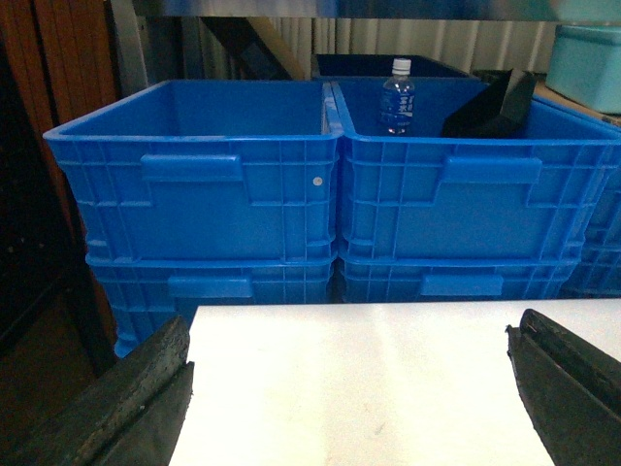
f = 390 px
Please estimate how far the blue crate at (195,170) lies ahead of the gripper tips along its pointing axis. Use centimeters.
30.8 cm
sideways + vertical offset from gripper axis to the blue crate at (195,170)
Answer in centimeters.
13.3 cm to the left; 7.1 cm down
